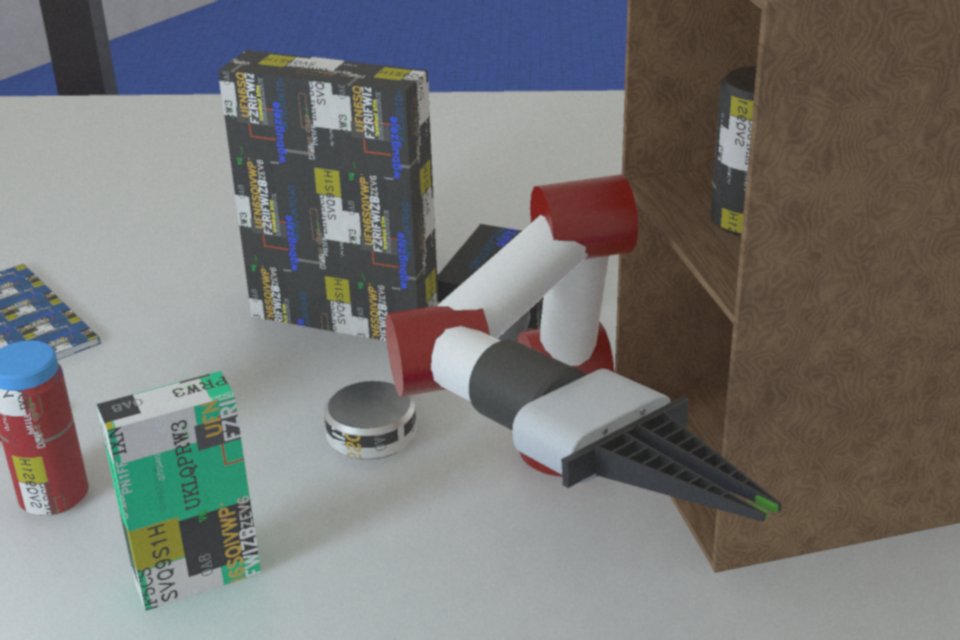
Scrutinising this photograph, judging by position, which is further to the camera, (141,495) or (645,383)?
(645,383)

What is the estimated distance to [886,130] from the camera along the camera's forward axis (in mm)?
905

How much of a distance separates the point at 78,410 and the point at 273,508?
0.261 m

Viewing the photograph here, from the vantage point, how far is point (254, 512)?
116.3 cm

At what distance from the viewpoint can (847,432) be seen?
1.041 meters

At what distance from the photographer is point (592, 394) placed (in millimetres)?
888

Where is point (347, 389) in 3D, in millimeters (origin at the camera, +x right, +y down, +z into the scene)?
(-125, 66, 1258)

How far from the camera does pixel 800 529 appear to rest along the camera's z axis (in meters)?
1.084

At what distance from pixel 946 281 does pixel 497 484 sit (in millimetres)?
424

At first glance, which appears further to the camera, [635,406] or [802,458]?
[802,458]

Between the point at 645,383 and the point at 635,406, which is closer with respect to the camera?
the point at 635,406

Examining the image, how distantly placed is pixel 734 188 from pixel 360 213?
1.381 ft

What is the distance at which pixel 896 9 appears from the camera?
859mm

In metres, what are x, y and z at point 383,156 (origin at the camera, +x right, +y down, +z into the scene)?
(-0.092, -0.157, 1.276)

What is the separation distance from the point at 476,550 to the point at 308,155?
1.427 feet

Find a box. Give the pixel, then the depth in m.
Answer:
(181,488), 1.021 m

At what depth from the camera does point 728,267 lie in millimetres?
1023

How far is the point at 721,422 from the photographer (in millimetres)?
1247
